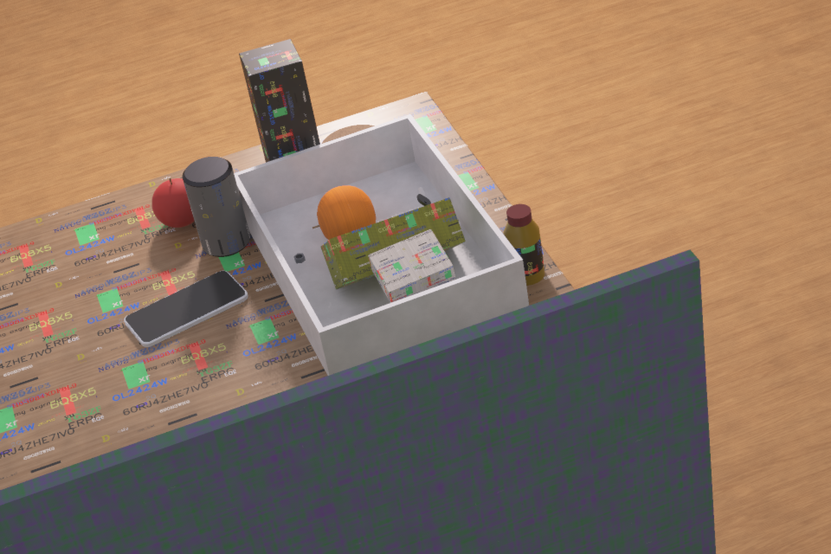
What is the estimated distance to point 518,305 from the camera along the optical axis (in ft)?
6.632

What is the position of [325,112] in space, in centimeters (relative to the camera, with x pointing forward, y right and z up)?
(382.5, -20.8, 37.7)

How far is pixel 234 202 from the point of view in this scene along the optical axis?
7.115 ft

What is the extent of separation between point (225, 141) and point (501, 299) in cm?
189.4

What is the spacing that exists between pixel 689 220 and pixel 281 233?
129.8cm

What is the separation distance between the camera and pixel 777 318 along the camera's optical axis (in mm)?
3032

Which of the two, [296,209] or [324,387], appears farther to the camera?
[296,209]

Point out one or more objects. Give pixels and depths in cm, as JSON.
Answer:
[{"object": "box", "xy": [385, 234], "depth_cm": 204.7}]

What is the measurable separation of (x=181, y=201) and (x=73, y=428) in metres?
0.391

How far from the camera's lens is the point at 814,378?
2895mm

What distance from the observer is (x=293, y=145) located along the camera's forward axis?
2258 millimetres

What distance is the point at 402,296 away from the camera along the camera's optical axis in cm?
199.0

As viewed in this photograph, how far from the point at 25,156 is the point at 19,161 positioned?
0.072ft

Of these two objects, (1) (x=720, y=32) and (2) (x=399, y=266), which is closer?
(2) (x=399, y=266)

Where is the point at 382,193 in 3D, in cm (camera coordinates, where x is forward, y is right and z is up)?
(226.4, -4.5, 11.4)

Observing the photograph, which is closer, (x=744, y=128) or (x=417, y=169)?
(x=417, y=169)

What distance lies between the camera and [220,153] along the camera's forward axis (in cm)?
375.5

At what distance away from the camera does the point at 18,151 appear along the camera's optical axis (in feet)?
12.768
